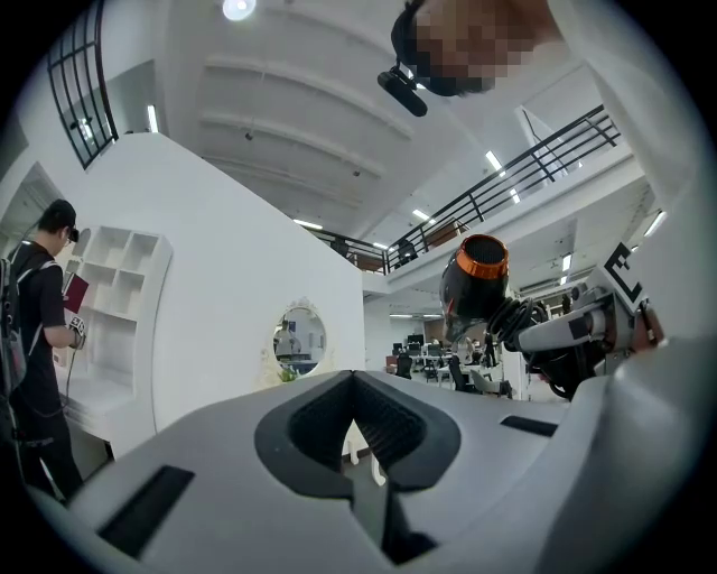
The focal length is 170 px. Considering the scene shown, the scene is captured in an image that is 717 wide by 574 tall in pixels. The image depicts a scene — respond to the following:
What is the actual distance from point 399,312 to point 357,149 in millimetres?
4644

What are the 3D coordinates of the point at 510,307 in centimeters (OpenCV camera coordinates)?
(18.5, 2.4, 15.8)

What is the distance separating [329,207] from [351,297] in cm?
418.7

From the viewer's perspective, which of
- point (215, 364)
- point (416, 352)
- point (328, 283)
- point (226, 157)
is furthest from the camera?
point (416, 352)

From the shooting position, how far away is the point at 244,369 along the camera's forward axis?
38.42 inches

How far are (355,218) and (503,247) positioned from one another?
548.1 centimetres

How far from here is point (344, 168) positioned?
3.776 meters

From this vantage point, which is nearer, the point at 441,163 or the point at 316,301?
the point at 316,301

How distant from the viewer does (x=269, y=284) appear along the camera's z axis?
4.032 ft

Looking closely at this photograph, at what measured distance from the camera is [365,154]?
344.1 centimetres

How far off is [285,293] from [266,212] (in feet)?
2.598

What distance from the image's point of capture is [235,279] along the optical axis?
1.107 m

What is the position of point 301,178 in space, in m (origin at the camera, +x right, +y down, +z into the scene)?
(-1.434, -2.963, 4.005)

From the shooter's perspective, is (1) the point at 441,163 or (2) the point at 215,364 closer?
(2) the point at 215,364

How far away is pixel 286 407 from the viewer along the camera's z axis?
0.060 m

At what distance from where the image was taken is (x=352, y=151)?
11.195 ft

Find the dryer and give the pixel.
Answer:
[475, 286]

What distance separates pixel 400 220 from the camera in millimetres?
4854
